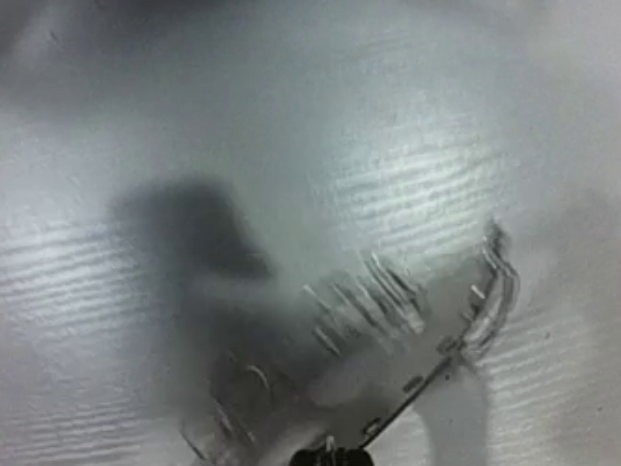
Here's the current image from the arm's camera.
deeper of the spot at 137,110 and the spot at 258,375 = The spot at 137,110.
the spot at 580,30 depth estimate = 270 mm.
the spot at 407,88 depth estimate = 277 mm.
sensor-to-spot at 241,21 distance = 307 mm.
